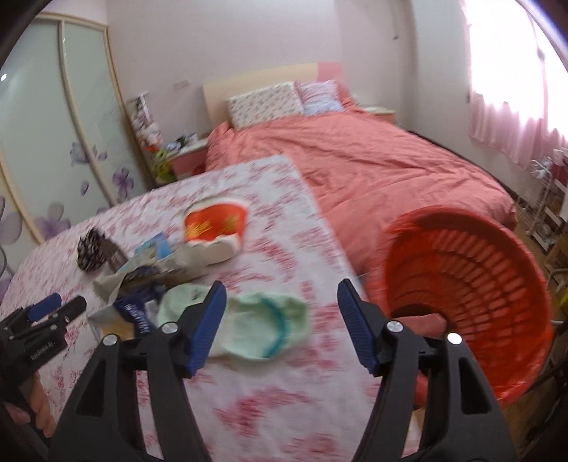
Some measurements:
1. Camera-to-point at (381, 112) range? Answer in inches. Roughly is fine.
Its depth is about 76 inches.
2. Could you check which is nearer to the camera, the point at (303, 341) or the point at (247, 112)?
It looks like the point at (303, 341) is nearer.
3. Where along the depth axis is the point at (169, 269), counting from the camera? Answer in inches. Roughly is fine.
Around 7 inches.
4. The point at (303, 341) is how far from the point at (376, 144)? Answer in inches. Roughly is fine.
Straight line: 50 inches.
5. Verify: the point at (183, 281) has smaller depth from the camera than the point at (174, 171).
yes
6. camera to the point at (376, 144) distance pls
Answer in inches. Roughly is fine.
44 inches or so.
